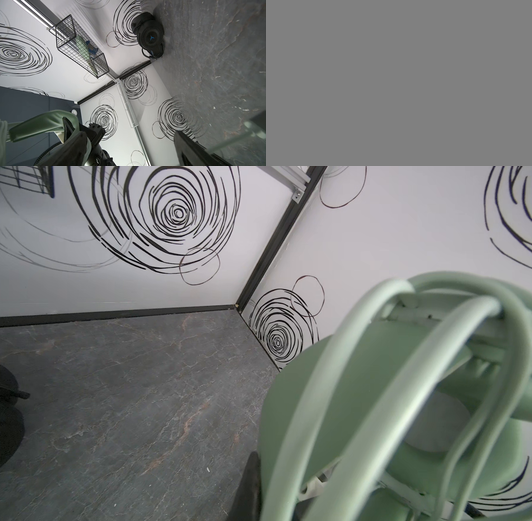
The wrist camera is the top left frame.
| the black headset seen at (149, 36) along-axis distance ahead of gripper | 0.32 metres |
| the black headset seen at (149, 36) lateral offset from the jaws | 0.08 metres right |
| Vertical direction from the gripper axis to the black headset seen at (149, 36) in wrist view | up |
